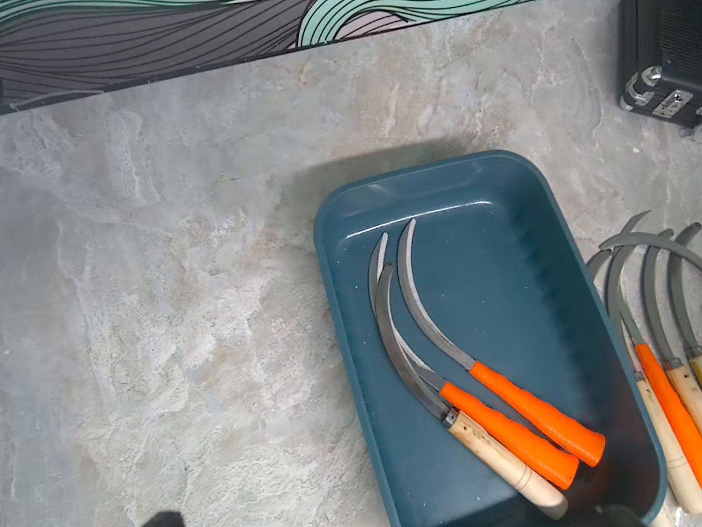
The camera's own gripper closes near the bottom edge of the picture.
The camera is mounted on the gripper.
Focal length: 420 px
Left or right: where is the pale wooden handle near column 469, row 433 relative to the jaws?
right
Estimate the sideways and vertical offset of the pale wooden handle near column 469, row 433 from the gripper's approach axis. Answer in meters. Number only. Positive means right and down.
(0.074, 0.208)
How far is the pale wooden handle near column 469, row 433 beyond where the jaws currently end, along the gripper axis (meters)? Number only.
0.231
